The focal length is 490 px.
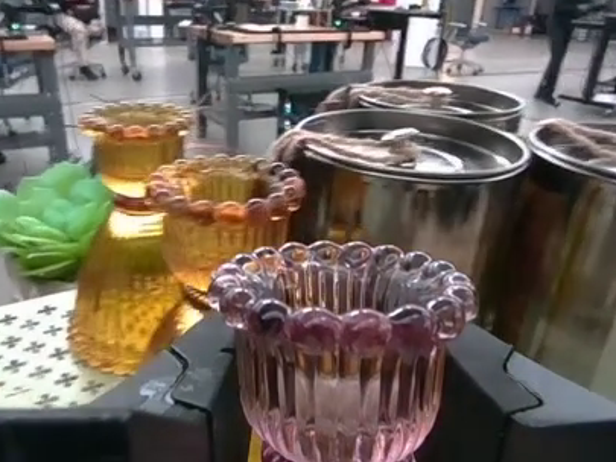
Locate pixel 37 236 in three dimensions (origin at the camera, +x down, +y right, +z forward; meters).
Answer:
(0.003, -0.141, 0.247)

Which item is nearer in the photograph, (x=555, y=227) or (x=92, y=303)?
(x=555, y=227)

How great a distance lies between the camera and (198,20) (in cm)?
347.0

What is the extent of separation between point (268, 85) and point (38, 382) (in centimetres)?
335.6

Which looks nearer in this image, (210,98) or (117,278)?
(117,278)

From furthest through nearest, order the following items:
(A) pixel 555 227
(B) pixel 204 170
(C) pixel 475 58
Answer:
1. (C) pixel 475 58
2. (A) pixel 555 227
3. (B) pixel 204 170

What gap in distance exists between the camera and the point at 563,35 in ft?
17.265

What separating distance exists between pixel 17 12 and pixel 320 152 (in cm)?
332.5

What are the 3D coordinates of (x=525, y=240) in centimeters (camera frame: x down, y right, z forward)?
(0.3, 6.9, 16.2)

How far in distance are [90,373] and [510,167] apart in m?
0.161

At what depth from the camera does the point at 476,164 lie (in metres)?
0.164

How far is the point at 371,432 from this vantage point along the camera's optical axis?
71 millimetres

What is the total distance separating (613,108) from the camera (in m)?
5.047

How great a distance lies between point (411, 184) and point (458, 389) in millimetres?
73

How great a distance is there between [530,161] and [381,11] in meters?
3.965

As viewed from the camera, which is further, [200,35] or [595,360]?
[200,35]

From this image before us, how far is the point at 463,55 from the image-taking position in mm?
5773

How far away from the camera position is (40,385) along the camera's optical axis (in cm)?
17.2

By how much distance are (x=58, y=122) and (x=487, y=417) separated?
3.186 meters

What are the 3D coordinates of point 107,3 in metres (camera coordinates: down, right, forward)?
(-2.387, -2.107, 5.016)

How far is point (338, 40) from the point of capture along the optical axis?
3.529m

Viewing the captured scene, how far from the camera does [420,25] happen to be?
4.439 m

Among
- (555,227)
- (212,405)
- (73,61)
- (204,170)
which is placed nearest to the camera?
(212,405)
